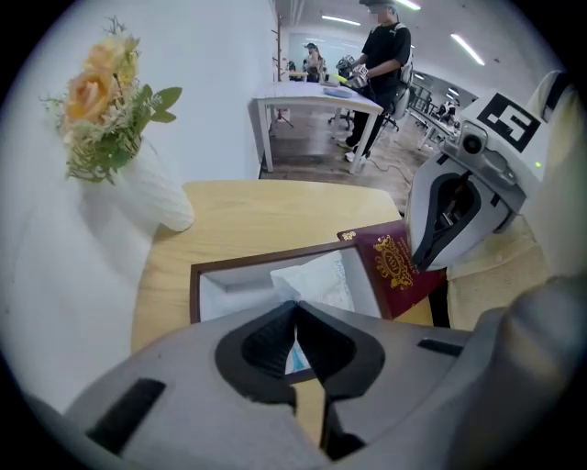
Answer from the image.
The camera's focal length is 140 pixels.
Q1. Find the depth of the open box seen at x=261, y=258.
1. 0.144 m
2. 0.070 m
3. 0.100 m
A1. 1

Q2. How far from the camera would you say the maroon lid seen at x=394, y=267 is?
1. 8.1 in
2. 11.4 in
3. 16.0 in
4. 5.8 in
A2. 1

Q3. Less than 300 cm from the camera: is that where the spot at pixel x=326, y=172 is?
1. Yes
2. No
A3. 1

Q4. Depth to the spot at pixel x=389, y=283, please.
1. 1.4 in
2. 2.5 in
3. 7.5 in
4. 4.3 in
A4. 3

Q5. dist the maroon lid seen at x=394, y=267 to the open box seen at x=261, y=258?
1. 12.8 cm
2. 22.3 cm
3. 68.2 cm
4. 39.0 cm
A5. 2

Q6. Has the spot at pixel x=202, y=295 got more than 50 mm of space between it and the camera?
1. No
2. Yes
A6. 2

